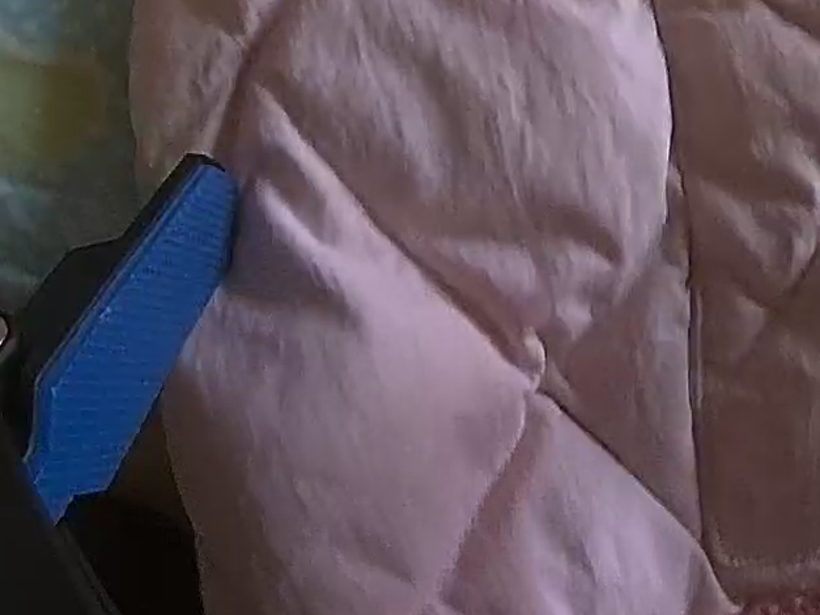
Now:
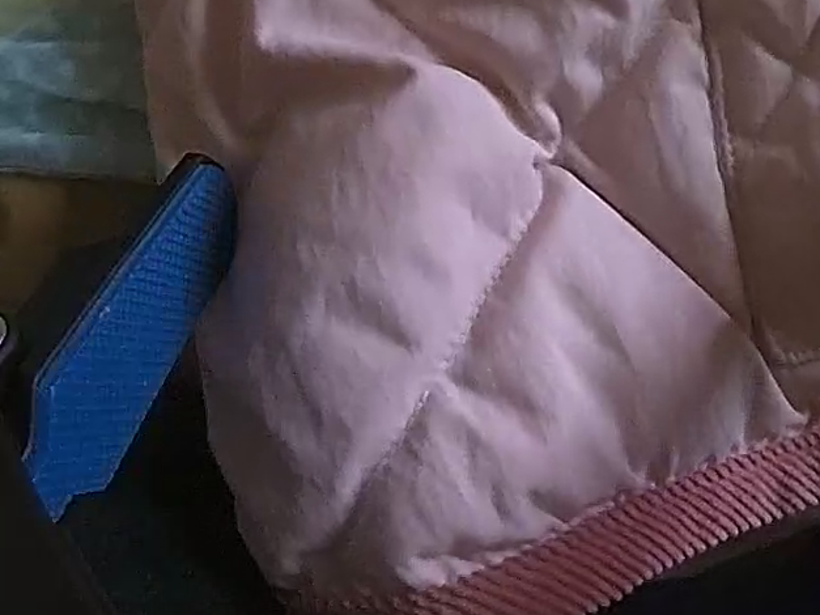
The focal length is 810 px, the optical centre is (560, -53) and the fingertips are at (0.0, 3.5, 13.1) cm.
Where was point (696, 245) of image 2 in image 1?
[662, 469]
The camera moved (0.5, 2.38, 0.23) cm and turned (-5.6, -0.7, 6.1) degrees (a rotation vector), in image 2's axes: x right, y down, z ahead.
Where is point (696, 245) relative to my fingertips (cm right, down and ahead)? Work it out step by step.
In image 1: (662, 469)
Lens distortion: too large to triangulate
Estimated depth ≈ 10.3 cm
Right of the camera ≈ 1.8 cm
Down from the camera ≈ 4.0 cm
From the fingertips = (right, down, depth) − fingertips = (1.8, 4.0, 10.3) − (0.0, 3.5, 13.1) = (1.8, 0.5, -2.8) cm
Between the fingers? maybe
